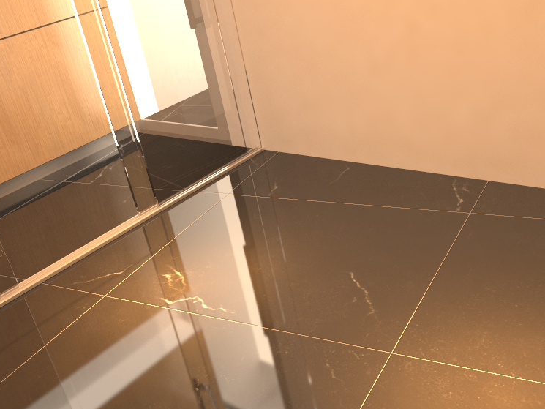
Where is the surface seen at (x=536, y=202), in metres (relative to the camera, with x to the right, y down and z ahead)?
(1.18, -0.01, 2.89)

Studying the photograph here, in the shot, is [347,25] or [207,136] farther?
[207,136]

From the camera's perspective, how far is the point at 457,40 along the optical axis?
116 inches

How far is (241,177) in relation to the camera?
3779 mm

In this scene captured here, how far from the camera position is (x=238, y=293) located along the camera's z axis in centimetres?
267

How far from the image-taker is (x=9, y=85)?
13.4 ft

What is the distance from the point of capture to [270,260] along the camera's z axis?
2.87m

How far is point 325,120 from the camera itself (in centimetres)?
367

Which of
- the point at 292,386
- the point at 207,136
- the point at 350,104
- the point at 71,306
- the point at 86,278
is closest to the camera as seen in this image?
the point at 292,386

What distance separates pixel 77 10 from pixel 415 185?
1833 millimetres

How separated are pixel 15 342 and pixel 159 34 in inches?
66.3

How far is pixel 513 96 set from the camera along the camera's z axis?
2887 mm

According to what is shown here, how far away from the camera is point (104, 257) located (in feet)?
10.5

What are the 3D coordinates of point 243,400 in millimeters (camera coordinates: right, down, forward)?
(-95, 636, 2095)

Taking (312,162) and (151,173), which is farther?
(312,162)

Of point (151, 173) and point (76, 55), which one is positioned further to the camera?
point (76, 55)

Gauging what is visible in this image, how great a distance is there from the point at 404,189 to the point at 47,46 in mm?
2538

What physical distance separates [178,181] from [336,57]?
1.10 metres

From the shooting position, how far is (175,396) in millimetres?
2173

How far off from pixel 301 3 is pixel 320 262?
1.45m

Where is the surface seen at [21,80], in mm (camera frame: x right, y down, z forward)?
(-1598, -791, 4153)

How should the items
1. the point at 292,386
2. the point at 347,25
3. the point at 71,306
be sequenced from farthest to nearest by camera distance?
the point at 347,25 > the point at 71,306 > the point at 292,386

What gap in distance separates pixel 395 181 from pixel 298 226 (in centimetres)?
60
